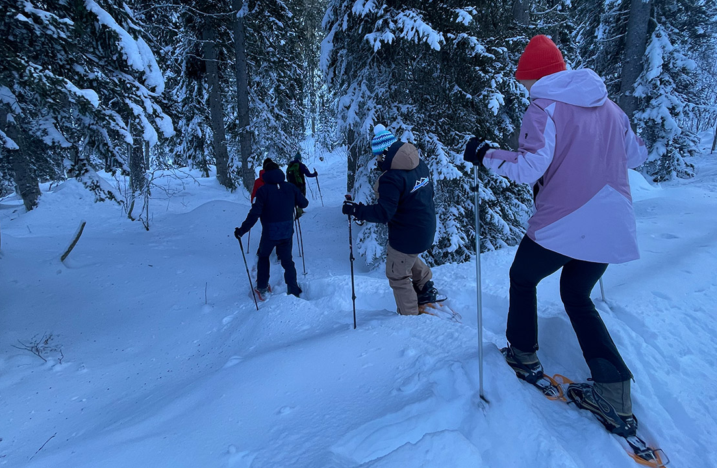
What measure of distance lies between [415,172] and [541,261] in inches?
60.9

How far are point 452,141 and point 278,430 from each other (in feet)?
18.5

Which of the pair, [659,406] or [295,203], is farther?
[295,203]

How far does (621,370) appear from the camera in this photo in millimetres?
2198

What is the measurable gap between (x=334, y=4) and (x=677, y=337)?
24.0 ft

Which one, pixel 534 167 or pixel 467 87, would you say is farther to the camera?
pixel 467 87

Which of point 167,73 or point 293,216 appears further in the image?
point 167,73

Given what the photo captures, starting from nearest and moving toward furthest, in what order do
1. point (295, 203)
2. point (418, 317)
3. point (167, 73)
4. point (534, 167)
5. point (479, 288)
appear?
1. point (534, 167)
2. point (479, 288)
3. point (418, 317)
4. point (295, 203)
5. point (167, 73)

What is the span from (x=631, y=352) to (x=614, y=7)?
15249 millimetres

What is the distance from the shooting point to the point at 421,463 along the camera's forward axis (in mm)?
1798

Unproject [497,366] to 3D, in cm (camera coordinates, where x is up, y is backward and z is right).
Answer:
(-94, -252, 99)

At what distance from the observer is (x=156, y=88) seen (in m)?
4.91

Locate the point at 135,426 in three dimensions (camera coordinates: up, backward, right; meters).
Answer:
(-1.41, -2.55, -1.64)

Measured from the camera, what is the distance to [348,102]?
268 inches

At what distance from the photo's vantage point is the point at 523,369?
2.57 meters

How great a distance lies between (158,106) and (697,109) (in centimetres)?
2068

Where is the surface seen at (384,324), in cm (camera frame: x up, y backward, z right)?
(-91, -354, 26)

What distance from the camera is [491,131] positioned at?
656 centimetres

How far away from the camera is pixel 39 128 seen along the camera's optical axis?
4.44 metres

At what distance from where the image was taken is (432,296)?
4063mm

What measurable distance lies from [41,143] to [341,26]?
16.3ft

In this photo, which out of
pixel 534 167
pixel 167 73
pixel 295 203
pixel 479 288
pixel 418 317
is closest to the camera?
pixel 534 167

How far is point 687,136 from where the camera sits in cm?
1590
